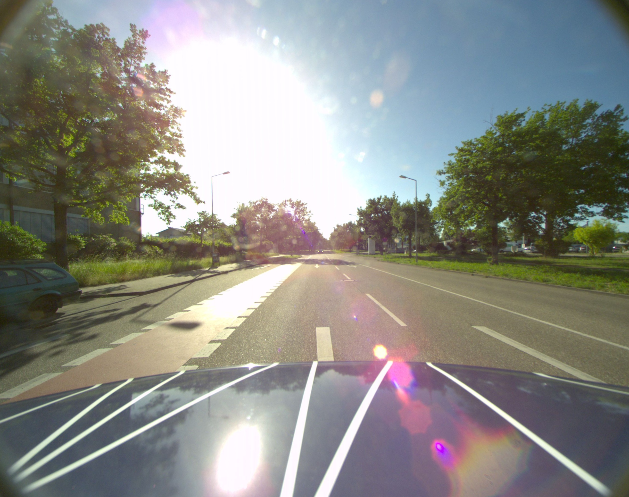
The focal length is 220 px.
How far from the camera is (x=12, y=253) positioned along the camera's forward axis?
10.2m

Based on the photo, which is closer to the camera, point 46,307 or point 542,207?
point 46,307

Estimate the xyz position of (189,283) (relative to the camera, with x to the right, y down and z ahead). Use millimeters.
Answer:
(-6543, 1688, 11418)

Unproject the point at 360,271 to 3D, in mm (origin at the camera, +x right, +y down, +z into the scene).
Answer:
(3191, 1470, 15638)

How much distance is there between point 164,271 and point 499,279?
64.0 feet

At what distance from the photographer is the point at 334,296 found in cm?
755

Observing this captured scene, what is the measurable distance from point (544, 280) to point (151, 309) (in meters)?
15.5

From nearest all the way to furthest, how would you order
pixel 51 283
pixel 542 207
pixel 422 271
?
pixel 51 283 < pixel 542 207 < pixel 422 271

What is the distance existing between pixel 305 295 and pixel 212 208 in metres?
16.1

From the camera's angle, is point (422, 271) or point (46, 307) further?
point (422, 271)

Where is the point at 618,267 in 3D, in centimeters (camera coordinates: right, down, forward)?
(1878, 101, 1369)

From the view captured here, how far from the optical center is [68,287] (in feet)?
19.9

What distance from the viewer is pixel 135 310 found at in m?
6.69

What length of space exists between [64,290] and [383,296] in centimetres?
917

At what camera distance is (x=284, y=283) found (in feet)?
36.0

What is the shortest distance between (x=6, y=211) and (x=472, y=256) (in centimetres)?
4278

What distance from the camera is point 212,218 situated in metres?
20.1

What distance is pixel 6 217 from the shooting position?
14440 millimetres

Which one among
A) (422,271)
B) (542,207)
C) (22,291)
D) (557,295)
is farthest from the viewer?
(422,271)

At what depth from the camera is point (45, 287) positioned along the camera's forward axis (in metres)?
5.49

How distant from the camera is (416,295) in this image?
25.3ft

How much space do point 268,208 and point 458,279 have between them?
36.7 meters

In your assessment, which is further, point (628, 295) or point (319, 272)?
point (319, 272)
